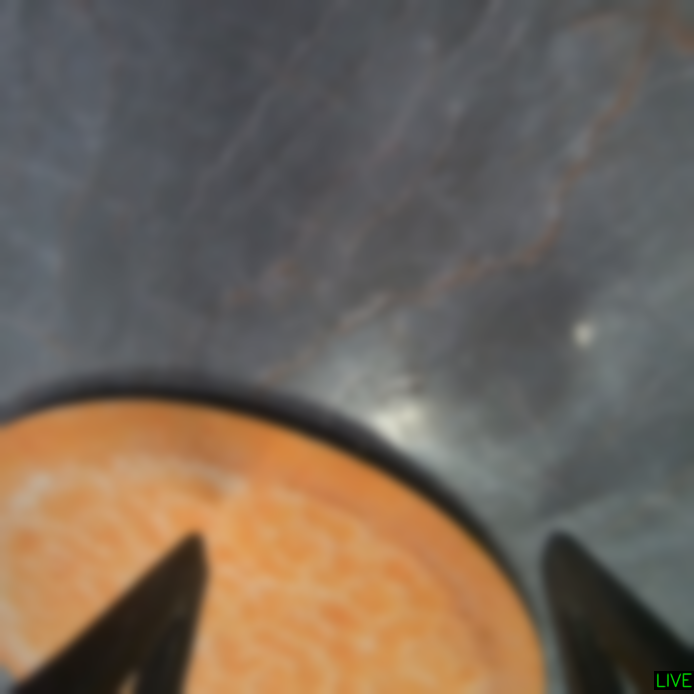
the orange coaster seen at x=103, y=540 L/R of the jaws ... left
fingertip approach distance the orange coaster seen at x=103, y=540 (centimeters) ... 2
